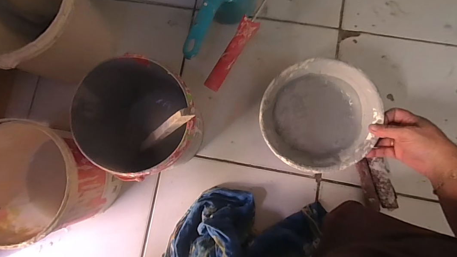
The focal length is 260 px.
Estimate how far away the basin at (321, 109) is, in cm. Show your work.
Edges: (259, 115), (384, 115)
Actual span: about 23.4 cm
Span in the image = 384 - 259 = 125 px
Distance from the camera = focal length * actual span / span in the image = 260 * 23.4 / 125 = 48.7 cm
